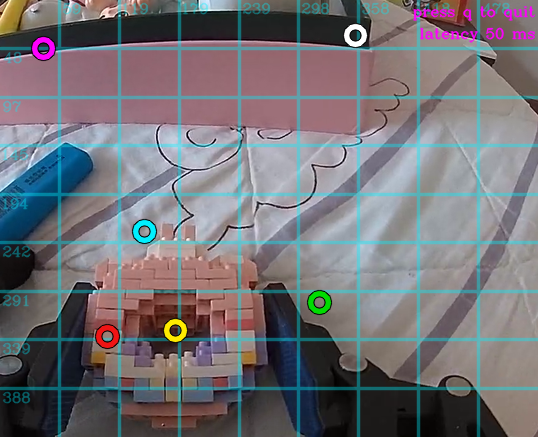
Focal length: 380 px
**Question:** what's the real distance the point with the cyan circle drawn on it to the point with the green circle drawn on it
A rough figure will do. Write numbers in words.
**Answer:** Three inches.

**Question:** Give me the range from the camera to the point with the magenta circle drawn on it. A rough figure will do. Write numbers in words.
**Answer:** Six inches.

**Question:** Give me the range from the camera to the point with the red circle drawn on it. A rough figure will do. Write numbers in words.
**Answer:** Four inches.

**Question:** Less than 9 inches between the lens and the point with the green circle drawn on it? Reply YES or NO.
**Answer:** YES.

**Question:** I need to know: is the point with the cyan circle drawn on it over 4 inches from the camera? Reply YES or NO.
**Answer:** YES.

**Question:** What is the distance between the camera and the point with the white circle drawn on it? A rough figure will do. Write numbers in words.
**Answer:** Six inches.

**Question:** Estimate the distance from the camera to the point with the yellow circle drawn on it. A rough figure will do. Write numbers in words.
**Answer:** Four inches.

